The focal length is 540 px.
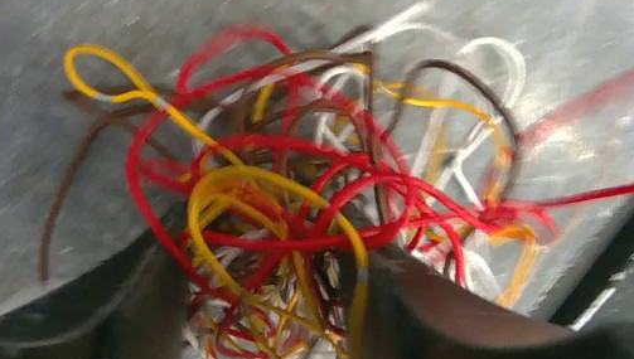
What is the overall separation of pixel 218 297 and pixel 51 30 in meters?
0.073

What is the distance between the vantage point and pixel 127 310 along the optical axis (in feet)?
0.252

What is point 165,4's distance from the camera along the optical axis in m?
0.126

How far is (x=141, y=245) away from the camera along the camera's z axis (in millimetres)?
108

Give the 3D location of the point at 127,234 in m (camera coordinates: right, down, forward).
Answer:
(-0.053, 0.016, 0.150)

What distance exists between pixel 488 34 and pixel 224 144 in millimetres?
89

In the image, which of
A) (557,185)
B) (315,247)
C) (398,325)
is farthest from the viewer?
(557,185)

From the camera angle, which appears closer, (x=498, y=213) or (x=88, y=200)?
(x=88, y=200)

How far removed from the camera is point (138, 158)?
13.9 cm

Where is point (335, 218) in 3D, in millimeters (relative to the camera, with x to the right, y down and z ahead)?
(4, 9, 126)

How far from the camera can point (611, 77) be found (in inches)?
7.76

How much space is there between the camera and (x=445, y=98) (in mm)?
172

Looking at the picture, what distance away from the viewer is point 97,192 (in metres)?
0.140

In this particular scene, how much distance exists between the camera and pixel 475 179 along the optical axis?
193 millimetres

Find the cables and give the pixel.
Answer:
(296, 208)

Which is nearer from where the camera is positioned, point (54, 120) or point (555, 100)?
point (54, 120)

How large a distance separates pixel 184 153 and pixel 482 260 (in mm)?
124

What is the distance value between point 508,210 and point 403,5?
3.64 inches
